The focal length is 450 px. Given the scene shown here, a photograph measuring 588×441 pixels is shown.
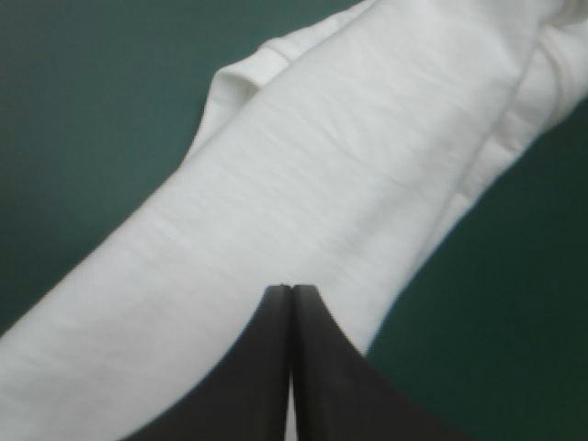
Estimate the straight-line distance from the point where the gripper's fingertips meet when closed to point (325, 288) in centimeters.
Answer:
5.1

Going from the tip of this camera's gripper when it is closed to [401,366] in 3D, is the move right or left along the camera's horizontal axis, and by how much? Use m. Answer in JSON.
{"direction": "right", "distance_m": 0.044}

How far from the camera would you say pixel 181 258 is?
6.17 inches

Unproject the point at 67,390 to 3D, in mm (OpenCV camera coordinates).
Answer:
(-69, 60, 143)

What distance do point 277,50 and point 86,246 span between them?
0.106 meters

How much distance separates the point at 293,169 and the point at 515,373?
5.38 inches

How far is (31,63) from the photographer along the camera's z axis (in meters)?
0.166

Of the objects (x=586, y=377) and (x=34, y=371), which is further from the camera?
(x=586, y=377)

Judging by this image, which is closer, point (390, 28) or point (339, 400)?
point (339, 400)

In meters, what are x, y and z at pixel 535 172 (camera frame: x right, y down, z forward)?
(0.120, -0.013, 0.224)

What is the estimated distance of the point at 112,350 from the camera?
148 millimetres

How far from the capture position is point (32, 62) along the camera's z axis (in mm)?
166

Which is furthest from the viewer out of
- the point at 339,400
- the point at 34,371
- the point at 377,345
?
the point at 377,345

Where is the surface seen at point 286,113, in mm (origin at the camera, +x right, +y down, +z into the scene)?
(-2, -33, 176)

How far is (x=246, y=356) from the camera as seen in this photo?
0.082m

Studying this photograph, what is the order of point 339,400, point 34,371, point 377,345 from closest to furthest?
point 339,400
point 34,371
point 377,345

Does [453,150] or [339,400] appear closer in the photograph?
[339,400]

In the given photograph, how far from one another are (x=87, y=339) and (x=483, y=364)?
0.160 metres

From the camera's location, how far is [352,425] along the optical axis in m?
0.061

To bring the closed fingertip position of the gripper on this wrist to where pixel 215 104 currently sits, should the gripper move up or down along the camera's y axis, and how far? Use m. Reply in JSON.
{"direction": "up", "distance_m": 0.069}

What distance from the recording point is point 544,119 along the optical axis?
216 millimetres

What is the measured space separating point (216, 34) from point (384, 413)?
0.163 m

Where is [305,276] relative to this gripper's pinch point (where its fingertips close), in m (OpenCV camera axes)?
(0.004, -0.003, 0.047)

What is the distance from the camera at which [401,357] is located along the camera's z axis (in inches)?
7.38

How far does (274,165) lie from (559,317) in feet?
0.510

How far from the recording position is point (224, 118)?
0.597ft

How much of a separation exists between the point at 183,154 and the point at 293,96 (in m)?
0.049
